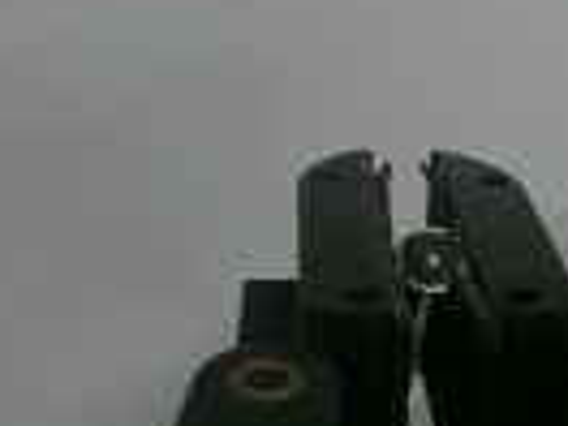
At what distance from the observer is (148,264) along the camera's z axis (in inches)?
5.71

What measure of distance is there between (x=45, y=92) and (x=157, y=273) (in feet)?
0.115

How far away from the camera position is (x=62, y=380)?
0.456 ft

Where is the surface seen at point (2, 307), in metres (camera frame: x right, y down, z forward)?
(-0.042, 0.014, 0.141)

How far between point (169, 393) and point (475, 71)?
75 millimetres

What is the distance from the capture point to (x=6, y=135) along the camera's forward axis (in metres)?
0.148

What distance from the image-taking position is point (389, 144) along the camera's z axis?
0.509 feet

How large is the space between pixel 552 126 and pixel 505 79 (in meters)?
0.012

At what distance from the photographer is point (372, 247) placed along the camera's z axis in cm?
8.7

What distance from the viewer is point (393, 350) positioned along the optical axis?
0.259 feet

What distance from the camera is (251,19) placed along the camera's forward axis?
0.520 ft

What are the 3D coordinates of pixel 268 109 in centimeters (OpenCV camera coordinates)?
(-0.2, -1.7, 15.4)

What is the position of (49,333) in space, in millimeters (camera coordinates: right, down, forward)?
(-35, 18, 141)

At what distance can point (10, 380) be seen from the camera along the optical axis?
13.8 cm

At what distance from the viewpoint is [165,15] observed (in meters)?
0.157
